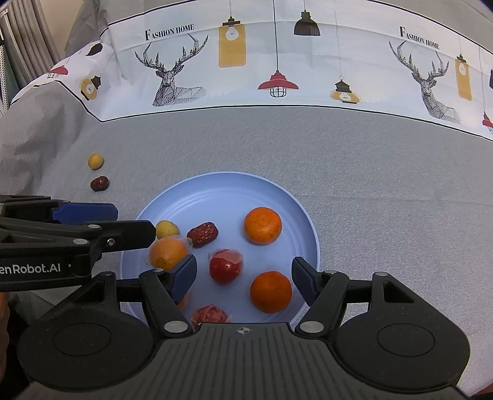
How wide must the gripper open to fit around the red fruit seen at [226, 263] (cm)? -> 3
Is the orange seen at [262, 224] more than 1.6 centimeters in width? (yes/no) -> yes
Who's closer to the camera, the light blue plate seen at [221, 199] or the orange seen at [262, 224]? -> orange
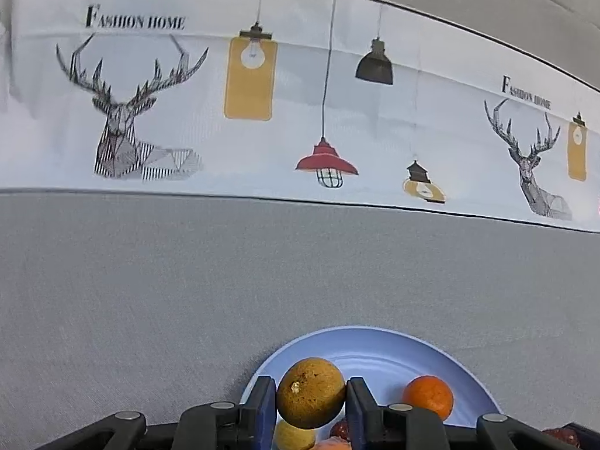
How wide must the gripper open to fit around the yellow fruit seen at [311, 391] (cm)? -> 2
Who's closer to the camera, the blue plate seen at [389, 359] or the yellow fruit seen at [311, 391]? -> yellow fruit
